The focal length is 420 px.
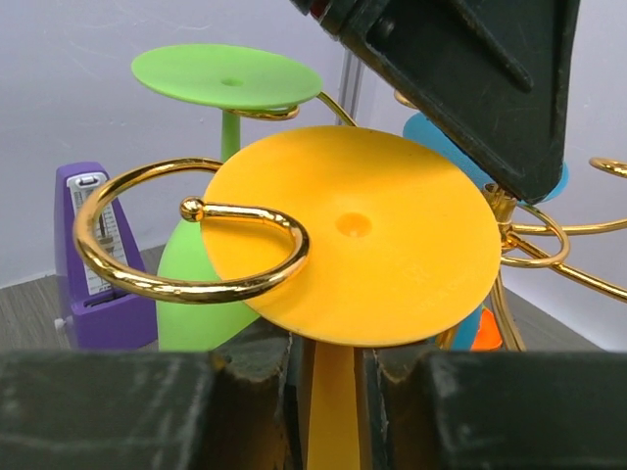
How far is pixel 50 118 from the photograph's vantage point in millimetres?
566

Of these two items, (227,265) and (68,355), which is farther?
(227,265)

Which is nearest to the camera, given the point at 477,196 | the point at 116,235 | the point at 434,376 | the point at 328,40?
the point at 434,376

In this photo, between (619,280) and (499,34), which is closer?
(499,34)

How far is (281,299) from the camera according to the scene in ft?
0.308

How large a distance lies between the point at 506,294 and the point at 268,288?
647mm

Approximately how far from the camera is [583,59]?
20.33 inches

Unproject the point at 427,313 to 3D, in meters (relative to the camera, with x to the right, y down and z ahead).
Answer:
(0.025, 0.017, 0.092)

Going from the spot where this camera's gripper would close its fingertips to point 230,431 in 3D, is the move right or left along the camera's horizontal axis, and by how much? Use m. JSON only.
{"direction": "left", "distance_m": 0.016}

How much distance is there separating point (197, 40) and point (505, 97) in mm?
608

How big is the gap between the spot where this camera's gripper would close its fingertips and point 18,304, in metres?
0.536

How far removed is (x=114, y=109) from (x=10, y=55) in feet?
0.405

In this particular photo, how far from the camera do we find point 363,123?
0.840 meters

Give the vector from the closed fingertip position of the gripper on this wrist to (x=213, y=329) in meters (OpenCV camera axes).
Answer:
(-0.044, 0.018, 0.010)

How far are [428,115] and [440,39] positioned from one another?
0.020 meters

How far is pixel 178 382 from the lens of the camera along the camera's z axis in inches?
1.33

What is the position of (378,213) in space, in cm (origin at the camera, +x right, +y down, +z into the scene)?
(1.7, -0.6, 11.1)

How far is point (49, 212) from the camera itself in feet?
2.032

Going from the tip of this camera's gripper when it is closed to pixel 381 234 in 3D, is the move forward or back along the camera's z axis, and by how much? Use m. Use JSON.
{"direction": "back", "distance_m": 0.042}

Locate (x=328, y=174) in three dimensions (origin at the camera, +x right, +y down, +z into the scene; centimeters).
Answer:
(0.5, -1.7, 12.0)

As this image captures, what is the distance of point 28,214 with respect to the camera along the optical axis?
605 millimetres

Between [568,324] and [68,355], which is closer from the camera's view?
[68,355]

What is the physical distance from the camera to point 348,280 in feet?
0.321

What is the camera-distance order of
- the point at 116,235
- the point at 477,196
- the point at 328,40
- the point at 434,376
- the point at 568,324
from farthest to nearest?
the point at 328,40 > the point at 568,324 > the point at 116,235 > the point at 477,196 > the point at 434,376

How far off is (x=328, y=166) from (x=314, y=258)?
33mm

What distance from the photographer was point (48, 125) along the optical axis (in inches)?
22.36

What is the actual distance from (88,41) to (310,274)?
1.930 feet
